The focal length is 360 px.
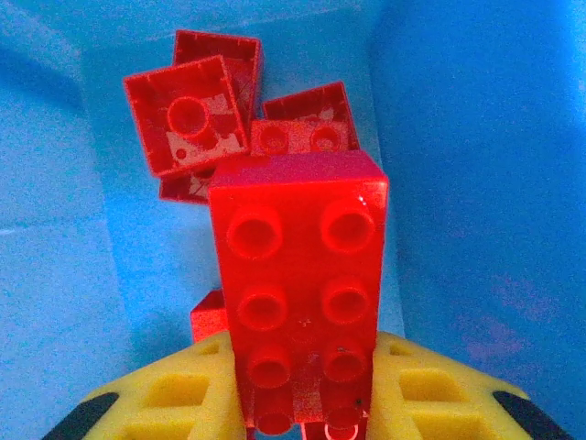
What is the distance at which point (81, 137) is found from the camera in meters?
0.152

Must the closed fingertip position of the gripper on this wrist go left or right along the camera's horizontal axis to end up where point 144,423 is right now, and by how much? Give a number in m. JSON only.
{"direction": "left", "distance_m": 0.026}

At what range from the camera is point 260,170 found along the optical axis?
0.070 m

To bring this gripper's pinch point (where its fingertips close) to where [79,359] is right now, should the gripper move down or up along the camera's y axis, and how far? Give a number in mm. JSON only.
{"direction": "down", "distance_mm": 19}

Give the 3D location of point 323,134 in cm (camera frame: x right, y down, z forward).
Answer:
(0.8, -2.6, 11.0)

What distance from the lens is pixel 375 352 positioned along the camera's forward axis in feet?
0.255

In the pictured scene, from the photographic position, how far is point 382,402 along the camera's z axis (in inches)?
2.36

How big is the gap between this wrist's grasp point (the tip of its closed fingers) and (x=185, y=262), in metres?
0.087

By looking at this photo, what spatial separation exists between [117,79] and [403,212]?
0.441ft

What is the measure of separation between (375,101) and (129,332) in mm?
150

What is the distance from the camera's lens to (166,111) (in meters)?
0.119

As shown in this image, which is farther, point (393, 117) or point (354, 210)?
point (393, 117)

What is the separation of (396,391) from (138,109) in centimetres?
10.5

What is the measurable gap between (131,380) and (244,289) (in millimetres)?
27

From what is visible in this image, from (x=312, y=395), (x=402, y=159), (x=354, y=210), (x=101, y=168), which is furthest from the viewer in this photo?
(x=101, y=168)

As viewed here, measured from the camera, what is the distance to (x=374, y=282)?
0.233ft

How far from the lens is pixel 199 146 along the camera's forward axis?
118mm

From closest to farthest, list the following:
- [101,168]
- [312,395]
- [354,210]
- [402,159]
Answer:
[354,210]
[312,395]
[402,159]
[101,168]

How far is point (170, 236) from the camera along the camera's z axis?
16.0 cm

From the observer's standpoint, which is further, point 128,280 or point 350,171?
point 128,280

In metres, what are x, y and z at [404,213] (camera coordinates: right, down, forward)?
(0.042, -0.003, 0.143)

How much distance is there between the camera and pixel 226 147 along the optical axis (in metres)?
0.118

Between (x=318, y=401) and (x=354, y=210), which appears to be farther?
(x=318, y=401)

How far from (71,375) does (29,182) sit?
2.86 inches

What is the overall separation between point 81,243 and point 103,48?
3.30 inches

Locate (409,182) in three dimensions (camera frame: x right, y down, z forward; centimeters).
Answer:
(4.1, -1.4, 13.3)

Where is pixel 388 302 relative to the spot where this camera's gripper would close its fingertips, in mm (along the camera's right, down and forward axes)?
(39, 1, 67)
